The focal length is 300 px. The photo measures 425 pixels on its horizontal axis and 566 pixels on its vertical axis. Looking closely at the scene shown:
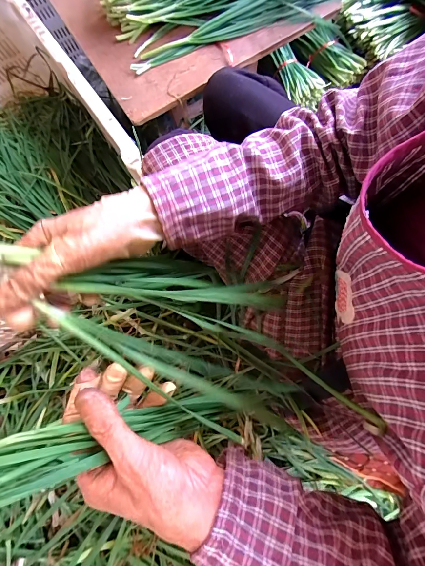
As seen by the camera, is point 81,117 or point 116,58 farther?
point 81,117

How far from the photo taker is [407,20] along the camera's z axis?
59.1 centimetres

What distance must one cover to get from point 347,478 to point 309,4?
2.548ft

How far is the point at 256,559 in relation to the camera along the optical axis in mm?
216

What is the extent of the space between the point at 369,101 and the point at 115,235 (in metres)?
0.254

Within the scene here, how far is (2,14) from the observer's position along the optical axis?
2.034 feet

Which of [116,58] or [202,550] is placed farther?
[116,58]

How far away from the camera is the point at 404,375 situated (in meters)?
0.192

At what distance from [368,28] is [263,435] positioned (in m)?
0.885

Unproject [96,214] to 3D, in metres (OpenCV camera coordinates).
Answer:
(-0.087, -0.055, 0.232)

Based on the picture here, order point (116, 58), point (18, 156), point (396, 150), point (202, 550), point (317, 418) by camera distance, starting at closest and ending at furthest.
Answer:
point (396, 150), point (202, 550), point (317, 418), point (116, 58), point (18, 156)

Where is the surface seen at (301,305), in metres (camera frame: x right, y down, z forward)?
(0.117, 0.025, 0.388)

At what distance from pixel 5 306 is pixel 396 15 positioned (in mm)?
926

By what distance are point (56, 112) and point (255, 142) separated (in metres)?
0.723

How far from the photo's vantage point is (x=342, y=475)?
0.497m

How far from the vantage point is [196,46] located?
458 mm

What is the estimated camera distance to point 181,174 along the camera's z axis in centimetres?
24.3

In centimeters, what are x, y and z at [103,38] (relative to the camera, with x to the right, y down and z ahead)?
(-18.9, -43.4, 49.2)

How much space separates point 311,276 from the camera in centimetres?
37.5

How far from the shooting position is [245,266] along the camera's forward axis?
0.395 metres

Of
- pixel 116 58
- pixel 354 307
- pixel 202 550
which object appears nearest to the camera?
pixel 202 550

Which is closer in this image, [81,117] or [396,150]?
[396,150]

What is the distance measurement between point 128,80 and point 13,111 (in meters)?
0.466
